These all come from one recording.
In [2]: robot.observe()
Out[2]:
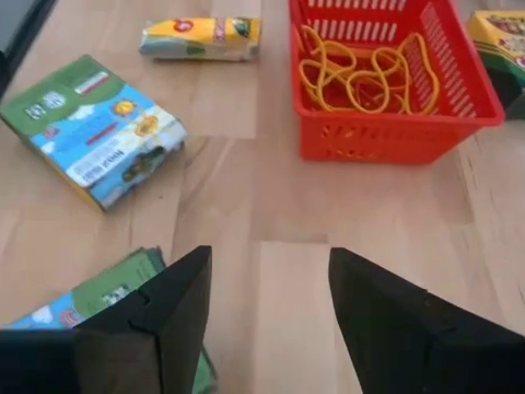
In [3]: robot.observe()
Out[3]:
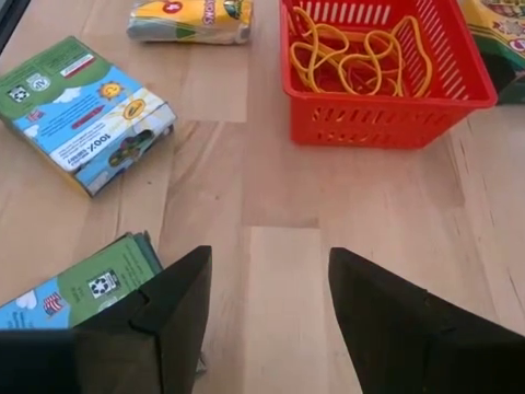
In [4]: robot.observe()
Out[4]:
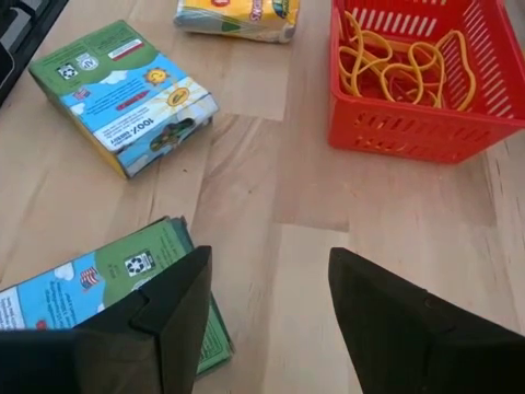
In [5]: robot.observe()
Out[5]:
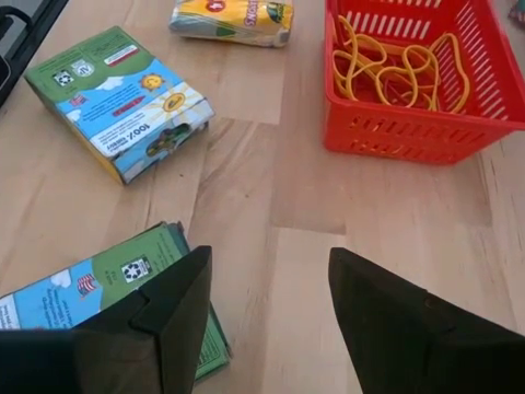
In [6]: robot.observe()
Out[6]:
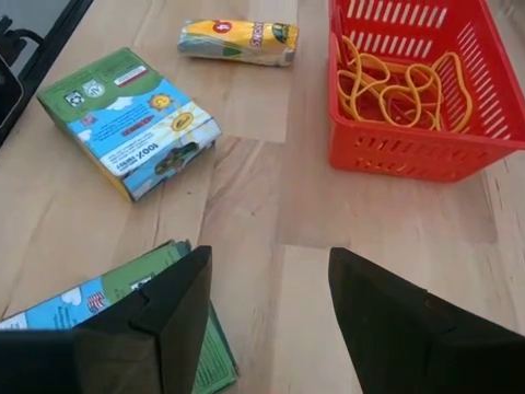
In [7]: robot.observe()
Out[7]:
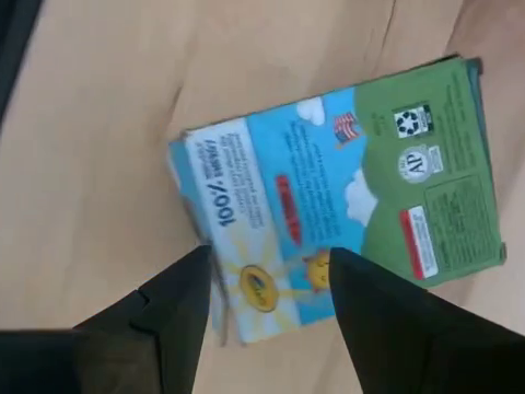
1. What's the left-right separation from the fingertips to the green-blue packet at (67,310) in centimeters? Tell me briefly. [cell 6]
Roughly 9.2 cm left for the green-blue packet at (67,310).
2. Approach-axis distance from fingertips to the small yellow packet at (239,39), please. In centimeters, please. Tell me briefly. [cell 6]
20.8 cm or so.
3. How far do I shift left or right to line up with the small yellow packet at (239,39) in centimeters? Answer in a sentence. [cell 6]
My estimate is 1.4 cm left.
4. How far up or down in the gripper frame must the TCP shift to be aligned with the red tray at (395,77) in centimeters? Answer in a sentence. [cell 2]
Offset is 4.8 cm up.
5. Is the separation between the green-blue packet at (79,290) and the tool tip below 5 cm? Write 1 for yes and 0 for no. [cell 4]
0
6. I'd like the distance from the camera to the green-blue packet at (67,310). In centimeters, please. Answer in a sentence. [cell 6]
The depth is 16.4 cm.
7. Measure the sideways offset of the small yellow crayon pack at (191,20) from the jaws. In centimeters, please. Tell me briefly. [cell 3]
4.9 cm left, more or less.
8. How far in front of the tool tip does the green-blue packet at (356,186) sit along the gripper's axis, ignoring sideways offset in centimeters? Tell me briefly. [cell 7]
Estimated 1.4 cm.
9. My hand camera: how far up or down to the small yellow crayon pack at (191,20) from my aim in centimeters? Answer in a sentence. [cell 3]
Moving 8.8 cm up aligns it.
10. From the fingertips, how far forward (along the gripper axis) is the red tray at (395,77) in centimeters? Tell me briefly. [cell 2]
Close to 19.9 cm.
